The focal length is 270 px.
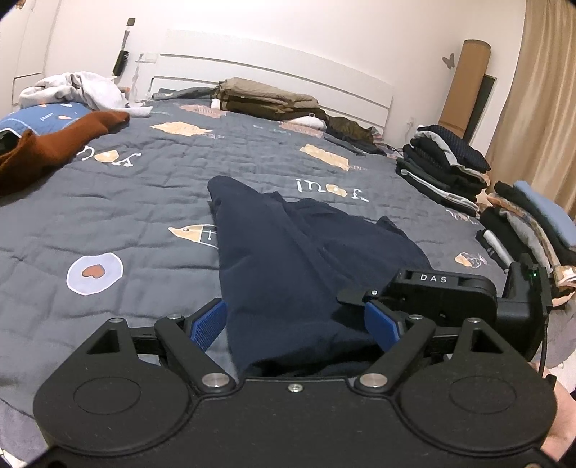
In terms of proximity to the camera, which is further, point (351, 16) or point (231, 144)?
point (351, 16)

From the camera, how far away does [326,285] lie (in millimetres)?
292

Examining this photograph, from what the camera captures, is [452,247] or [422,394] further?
[452,247]

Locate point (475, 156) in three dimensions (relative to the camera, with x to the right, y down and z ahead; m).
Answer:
(0.728, -0.328, 0.878)

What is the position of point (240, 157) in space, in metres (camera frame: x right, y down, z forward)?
(-0.140, -0.202, 0.653)

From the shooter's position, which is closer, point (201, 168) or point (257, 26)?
point (201, 168)

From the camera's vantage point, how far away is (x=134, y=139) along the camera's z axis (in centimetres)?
57.2

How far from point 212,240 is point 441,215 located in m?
0.705

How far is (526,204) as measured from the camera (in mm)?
511

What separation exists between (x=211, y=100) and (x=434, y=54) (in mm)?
1832

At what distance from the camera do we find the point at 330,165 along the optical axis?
0.883 m

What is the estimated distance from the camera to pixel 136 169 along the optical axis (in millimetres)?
448

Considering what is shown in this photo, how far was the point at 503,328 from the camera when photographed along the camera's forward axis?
146 millimetres

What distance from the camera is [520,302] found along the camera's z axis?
15.0cm

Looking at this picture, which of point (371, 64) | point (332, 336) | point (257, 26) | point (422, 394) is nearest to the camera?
point (422, 394)

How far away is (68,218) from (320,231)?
376 mm

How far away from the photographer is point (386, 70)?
1.690m

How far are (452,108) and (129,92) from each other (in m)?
2.470

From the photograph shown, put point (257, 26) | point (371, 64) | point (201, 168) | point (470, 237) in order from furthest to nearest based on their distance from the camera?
point (371, 64) > point (257, 26) > point (470, 237) > point (201, 168)

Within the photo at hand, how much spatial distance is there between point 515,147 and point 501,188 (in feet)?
3.895

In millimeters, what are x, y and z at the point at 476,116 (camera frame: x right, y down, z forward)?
(1433, -960, 1617)

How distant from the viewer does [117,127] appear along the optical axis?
616 mm

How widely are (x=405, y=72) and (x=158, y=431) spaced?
2327 mm
